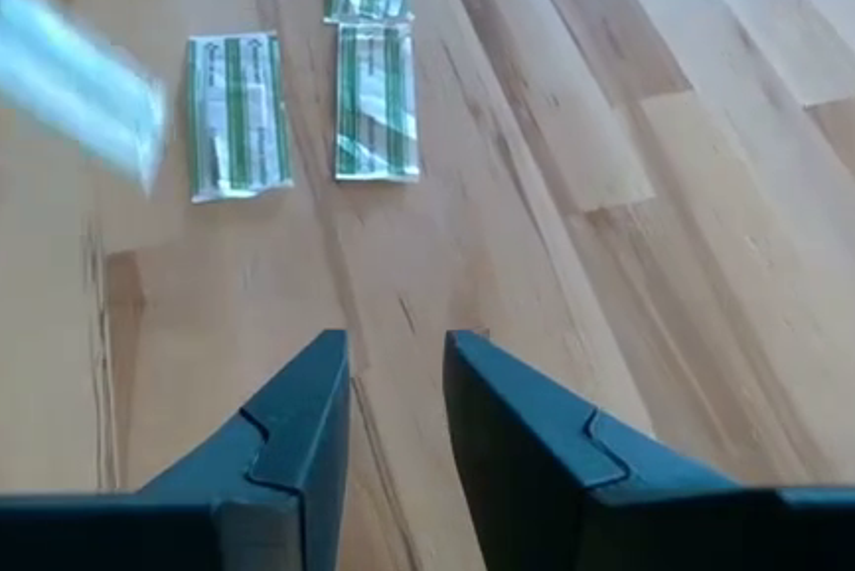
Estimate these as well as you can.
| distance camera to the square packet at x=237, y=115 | 27 centimeters |
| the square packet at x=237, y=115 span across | 4 centimeters |
